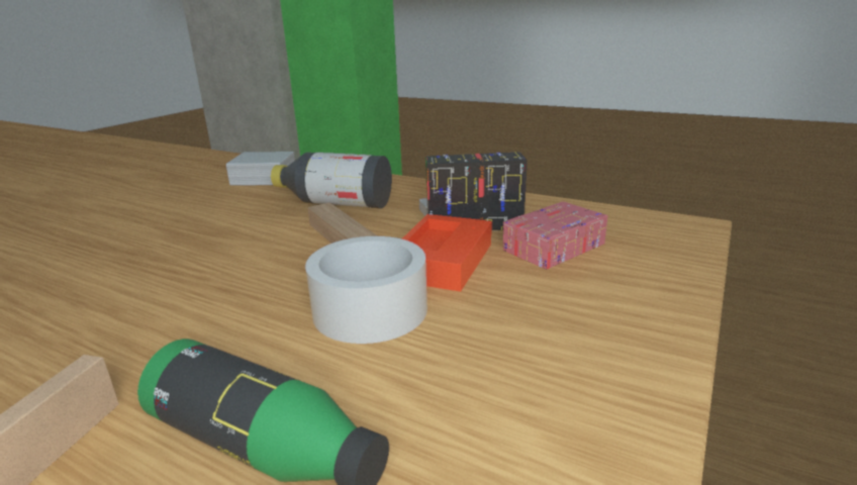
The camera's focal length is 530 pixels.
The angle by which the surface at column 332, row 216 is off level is 0°.
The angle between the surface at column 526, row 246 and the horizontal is 90°.
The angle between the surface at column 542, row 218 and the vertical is 90°.
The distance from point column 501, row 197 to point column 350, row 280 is 0.21 m.
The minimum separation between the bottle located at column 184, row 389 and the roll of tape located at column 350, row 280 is 0.08 m.
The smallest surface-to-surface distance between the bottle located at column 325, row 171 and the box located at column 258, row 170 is 0.05 m.
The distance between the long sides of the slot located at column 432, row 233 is 0.04 m.
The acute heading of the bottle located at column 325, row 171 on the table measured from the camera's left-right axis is 17°.
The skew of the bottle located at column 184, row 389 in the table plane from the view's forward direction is 60°.
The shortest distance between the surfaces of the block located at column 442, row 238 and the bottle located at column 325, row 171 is 0.09 m.
